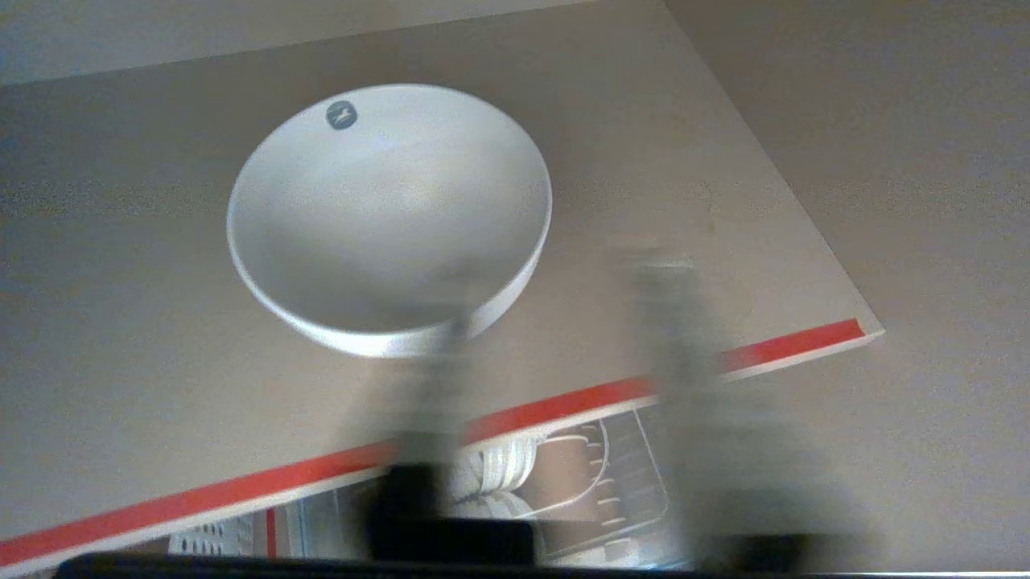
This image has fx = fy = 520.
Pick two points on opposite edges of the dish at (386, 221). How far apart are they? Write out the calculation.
Physical span ~ 10.8 cm
Edges: (226, 221), (550, 221)
Apparent span = 550 - 226 = 324 px
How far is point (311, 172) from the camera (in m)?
0.203
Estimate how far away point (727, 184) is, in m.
0.275
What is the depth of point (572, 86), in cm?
31.5
